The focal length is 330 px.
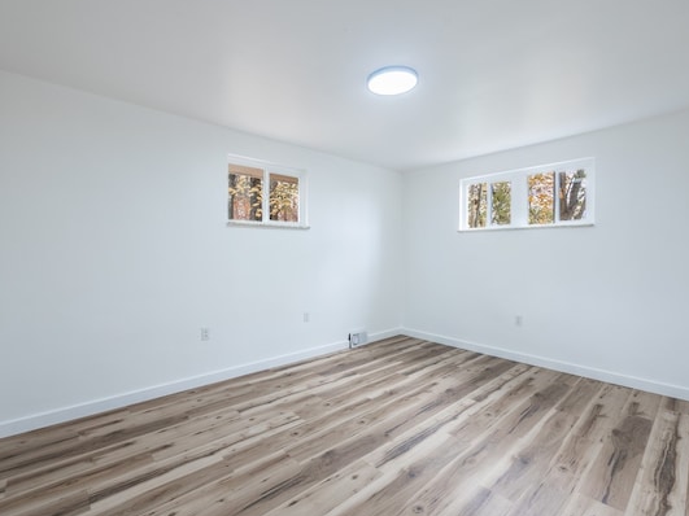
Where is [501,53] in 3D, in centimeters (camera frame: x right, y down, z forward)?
(93, -123, 204)

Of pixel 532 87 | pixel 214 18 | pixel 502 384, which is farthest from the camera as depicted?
pixel 502 384

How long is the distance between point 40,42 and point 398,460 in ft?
10.5

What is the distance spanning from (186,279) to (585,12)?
3.21 meters

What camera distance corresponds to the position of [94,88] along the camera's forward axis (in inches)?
93.5

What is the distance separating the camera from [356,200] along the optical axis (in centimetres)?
443

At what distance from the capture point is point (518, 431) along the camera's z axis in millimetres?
2385

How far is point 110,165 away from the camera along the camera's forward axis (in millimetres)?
2539

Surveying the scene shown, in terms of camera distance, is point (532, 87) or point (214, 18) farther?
point (532, 87)

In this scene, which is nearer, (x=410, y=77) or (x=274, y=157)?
(x=410, y=77)

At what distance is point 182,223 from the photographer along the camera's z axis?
292 centimetres

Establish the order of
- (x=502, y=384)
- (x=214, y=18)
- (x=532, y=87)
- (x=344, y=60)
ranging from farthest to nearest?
(x=502, y=384) → (x=532, y=87) → (x=344, y=60) → (x=214, y=18)

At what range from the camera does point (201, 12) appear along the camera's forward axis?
5.35 feet

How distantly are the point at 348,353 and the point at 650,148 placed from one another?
3.58 m

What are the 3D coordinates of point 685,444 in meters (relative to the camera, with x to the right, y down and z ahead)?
(2.21, 1.21, 2.26)

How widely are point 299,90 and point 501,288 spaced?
3.15 meters

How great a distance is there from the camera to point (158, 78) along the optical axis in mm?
2245

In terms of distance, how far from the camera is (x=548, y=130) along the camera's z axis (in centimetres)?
331

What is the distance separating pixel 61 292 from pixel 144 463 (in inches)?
53.5

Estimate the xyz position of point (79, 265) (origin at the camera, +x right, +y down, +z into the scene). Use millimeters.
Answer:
(-1972, 53, 2406)

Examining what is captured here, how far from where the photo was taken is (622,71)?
225 centimetres

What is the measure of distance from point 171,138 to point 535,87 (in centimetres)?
290
